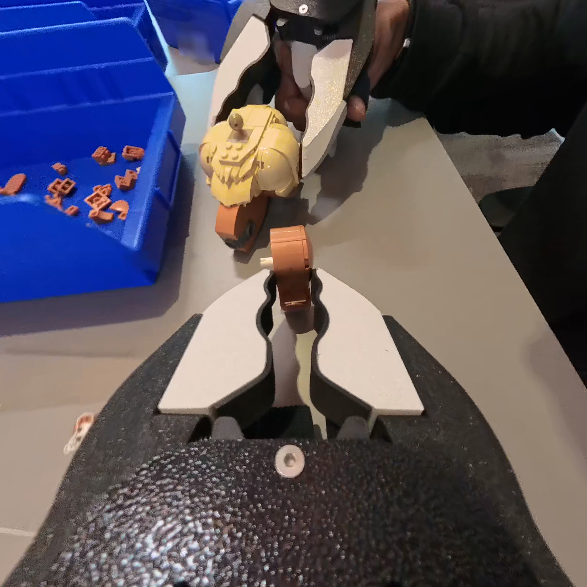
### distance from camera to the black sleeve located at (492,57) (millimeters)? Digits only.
248

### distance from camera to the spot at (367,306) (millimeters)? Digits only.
98

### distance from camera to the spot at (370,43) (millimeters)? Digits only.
168

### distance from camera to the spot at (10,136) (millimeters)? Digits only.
263

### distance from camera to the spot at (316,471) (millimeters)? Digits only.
47

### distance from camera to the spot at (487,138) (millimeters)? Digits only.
1583

